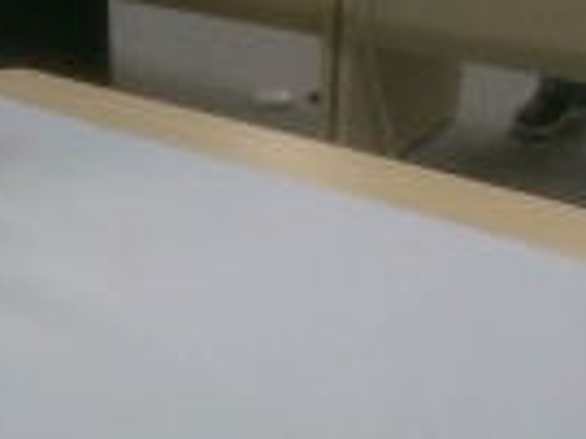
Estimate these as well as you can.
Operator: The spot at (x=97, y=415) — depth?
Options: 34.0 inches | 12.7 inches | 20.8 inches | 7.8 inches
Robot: 12.7 inches
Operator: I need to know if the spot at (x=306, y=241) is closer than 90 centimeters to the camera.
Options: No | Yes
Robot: Yes
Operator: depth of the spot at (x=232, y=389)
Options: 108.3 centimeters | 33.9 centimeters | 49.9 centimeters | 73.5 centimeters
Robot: 33.9 centimeters
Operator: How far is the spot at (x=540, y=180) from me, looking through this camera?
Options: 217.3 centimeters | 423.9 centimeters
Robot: 217.3 centimeters
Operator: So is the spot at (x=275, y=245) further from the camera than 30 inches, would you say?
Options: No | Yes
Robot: No
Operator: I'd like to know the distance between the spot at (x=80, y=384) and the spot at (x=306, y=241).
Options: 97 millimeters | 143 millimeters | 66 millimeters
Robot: 143 millimeters
